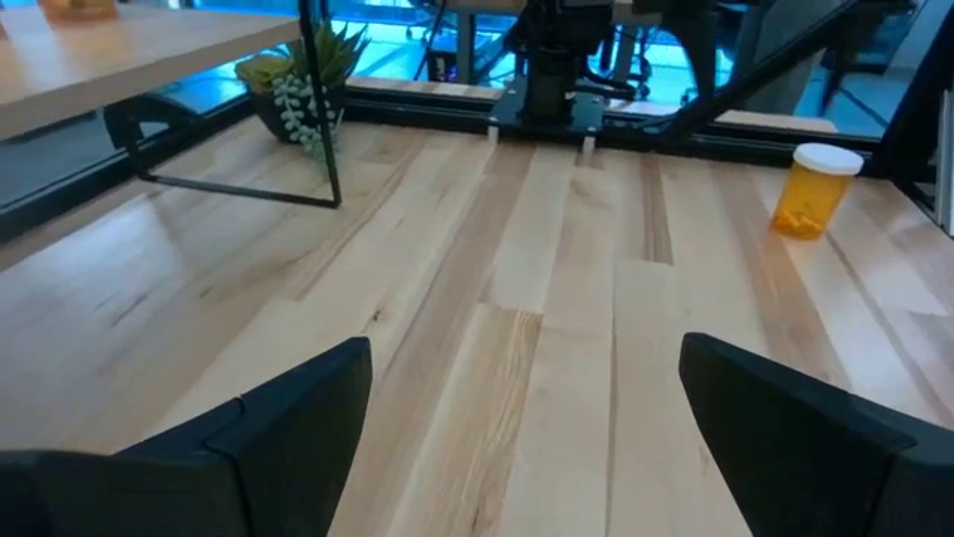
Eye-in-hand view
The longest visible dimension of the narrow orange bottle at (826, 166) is 7.4 centimeters.
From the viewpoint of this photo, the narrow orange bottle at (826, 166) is 36.0 centimeters away.
